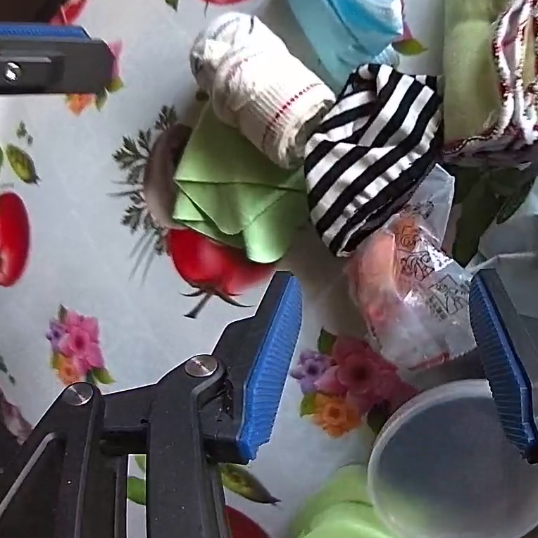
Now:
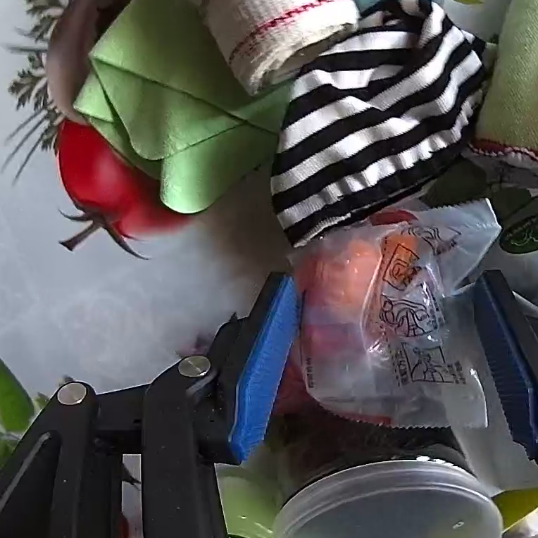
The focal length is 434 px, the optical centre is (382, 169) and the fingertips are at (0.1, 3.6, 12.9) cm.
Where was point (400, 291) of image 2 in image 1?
[410, 252]
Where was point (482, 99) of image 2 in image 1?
[441, 116]
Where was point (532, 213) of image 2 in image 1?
[525, 182]
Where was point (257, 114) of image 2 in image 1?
[297, 181]
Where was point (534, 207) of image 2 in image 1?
[525, 177]
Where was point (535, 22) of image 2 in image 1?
[458, 46]
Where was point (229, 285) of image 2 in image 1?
[312, 306]
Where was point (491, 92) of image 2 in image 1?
[445, 108]
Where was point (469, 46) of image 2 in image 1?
[420, 84]
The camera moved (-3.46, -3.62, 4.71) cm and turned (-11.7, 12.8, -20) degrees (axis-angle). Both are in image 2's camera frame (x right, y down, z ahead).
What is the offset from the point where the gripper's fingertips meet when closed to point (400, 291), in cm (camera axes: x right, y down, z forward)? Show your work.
In image 1: (410, 252)
Lens distortion: small
Without the rotation = (410, 252) rotated by (11.7, -12.8, 20) degrees = (300, 152)
Parallax in y = 152 - 291 = -139 px
Pixels from centre = 152 - 169 = -17 px
Depth = (focal length × move down - pixels from centre × move ahead) / parallax = (434 × (-3.62) - (-17) × 4.71) / (-139) = (-1571.08 - (-80.07)) / (-139) = -1491.01 / (-139) = 10.7 cm
Right of the camera = (x - centre x) × depth / focal length = (400 - 382) × 10.7 / 434 = 0.4 cm
Down from the camera = (y - centre y) × depth / focal length = (291 - 169) × 10.7 / 434 = 3.0 cm
From the fingertips = (right, down, depth) - fingertips = (0.4, 3.0, 10.7) - (0.1, 3.6, 12.9) = (0.3, -0.6, -2.2) cm
Is that point where the fingertips would close? maybe
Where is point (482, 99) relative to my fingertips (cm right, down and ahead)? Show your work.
In image 1: (441, 116)
Lens distortion: small
Without the rotation = (441, 116) rotated by (11.7, -12.8, 20) degrees = (377, 33)
Parallax in x = 377 - 482 = -105 px
Pixels from centre = 377 - 382 = -5 px
Depth = (focal length × move right - pixels from centre × move ahead) / parallax = (434 × (-3.46) - (-5) × 4.71) / (-105) = (-1501.64 - (-23.55)) / (-105) = -1478.09 / (-105) = 14.1 cm
Right of the camera = (x - centre x) × depth / focal length = (482 - 382) × 14.1 / 434 = 3.2 cm
Down from the camera = (y - centre y) × depth / focal length = (99 - 169) × 14.1 / 434 = -2.3 cm
From the fingertips = (right, down, depth) - fingertips = (3.2, -2.3, 14.1) - (0.1, 3.6, 12.9) = (3.1, -5.9, 1.2) cm
Is that point where the fingertips would close? no
